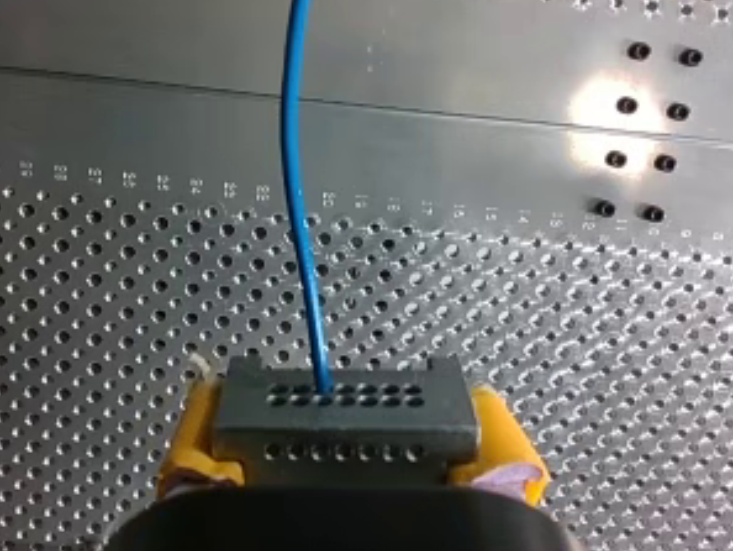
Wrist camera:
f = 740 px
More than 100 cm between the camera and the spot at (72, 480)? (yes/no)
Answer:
no
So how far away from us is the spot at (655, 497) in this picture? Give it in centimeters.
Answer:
About 51.9 cm from the camera.
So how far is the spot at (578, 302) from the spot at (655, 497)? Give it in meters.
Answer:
roughly 0.158 m
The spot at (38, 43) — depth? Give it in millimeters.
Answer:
Around 417 mm.
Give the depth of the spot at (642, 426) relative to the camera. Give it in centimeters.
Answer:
Maybe 50.3 cm.
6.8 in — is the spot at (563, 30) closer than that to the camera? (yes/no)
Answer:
no
